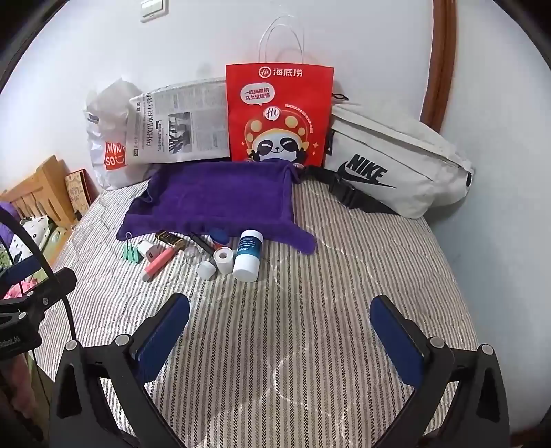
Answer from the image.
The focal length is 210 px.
Q1. What distance is the surface at 300,378 from the camera at (millimeters)? A rough figure will do. Digits only.
A1. 205

Q2. Compare the depth of the surface at 337,174 and the surface at 167,255; which is closer to the camera?
A2. surface at 167,255

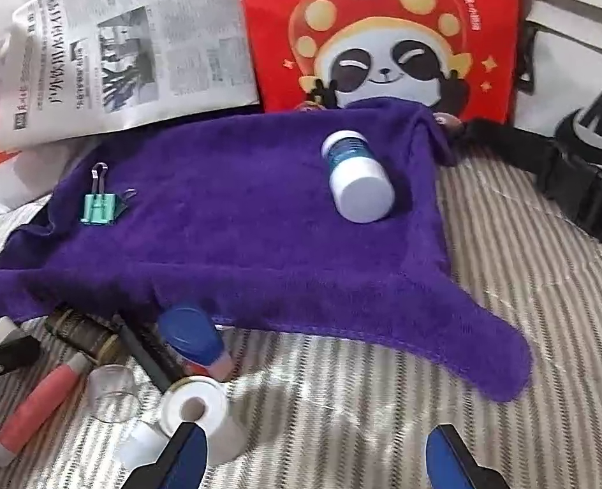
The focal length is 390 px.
Q3. What distance is the surface at 88,486 from the camera at (millimeters)? A rough figure will do. Digits only.
A3. 142

Q4. Compare the depth of the surface at 511,135 and the surface at 588,344; which is closer to the camera?
A4. surface at 588,344

